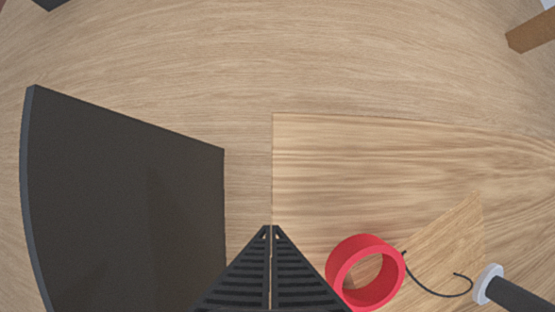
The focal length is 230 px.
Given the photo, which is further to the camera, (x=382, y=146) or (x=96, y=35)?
(x=96, y=35)

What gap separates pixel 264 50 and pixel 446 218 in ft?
3.655

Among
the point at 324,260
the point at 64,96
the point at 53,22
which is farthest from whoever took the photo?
the point at 53,22

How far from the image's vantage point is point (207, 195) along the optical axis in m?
0.779

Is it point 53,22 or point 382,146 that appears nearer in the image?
point 382,146

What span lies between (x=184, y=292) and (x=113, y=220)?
1.163 feet

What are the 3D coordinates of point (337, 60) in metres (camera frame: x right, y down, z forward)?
(0.324, -0.511, 1.135)

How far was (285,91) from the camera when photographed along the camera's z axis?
111.9 centimetres

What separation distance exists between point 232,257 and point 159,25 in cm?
140.3

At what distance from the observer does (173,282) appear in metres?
0.435

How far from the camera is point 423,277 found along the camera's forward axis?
0.916 ft

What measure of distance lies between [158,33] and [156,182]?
3.806ft

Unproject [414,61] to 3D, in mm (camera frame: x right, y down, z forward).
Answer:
(843, -578, 1154)

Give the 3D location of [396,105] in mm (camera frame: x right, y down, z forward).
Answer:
(663, -284, 1138)

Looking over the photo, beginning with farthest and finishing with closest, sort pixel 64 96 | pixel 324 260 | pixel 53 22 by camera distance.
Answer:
pixel 53 22 > pixel 324 260 > pixel 64 96

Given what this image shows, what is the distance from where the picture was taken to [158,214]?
40.3cm

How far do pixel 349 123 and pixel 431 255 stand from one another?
0.247m

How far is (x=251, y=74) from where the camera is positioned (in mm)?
1117

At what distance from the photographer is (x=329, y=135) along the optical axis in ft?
0.924

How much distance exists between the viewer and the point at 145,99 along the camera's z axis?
1.094m

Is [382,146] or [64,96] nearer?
[64,96]

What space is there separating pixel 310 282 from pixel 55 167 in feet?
0.841

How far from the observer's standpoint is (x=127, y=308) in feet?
0.814
